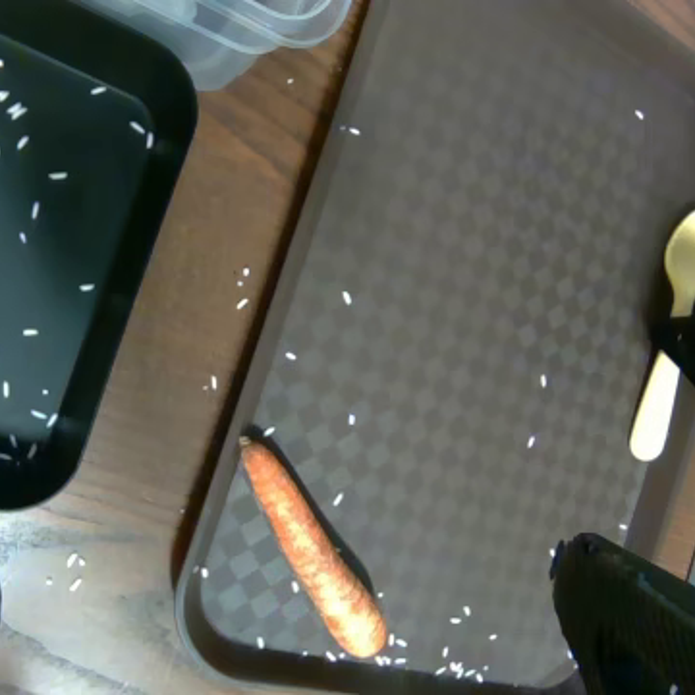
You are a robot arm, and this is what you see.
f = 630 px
Operator: How far does the TCP still need to travel forward to reach the level of the black tray at (539, 132)? In centimetres, please.
Robot: About 29.8 cm.
Operator: How far does the TCP still need to travel forward to reach the level of the carrot? In centimetres, please.
Robot: About 14.7 cm.
Operator: Tell me the horizontal and vertical moves to align the end effector with the black tray at (539, 132). In centimetres, please.
Robot: 15.1 cm right; 2.7 cm up.
Operator: In the end effector frame, what up/down move lines me up with the carrot? In centimetres, please.
Robot: 16.4 cm down.
Operator: Is the carrot left or right of the robot hand?
Robot: Right.
